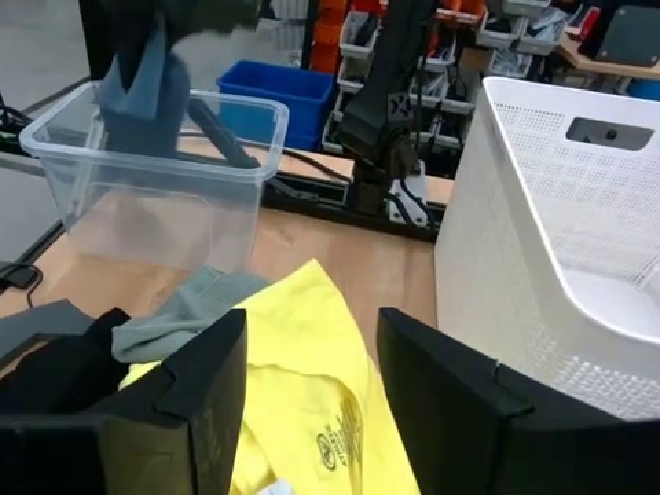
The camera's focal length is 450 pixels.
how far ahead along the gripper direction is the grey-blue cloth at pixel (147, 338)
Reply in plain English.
Along the tool axis, the grey-blue cloth at pixel (147, 338) sits beyond the tool tip by 225 millimeters.
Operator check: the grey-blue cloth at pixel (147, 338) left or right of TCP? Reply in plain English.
Compared with the jaws, the grey-blue cloth at pixel (147, 338) is off to the left.
